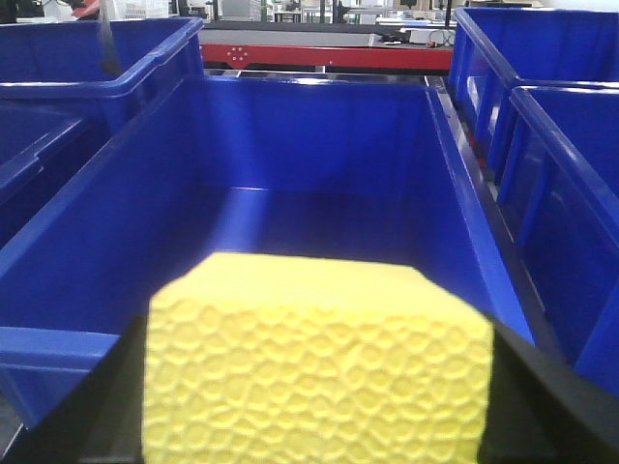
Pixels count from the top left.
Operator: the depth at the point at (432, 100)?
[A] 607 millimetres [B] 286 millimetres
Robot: A
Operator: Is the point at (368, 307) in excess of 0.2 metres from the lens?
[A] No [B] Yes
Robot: A
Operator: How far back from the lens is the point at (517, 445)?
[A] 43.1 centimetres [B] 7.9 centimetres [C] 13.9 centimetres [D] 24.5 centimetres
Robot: B
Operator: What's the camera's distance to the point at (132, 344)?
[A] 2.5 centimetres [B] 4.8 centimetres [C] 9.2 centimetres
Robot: C
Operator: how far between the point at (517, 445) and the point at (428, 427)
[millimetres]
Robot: 14 millimetres
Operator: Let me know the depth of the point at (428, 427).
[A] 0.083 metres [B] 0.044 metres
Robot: A
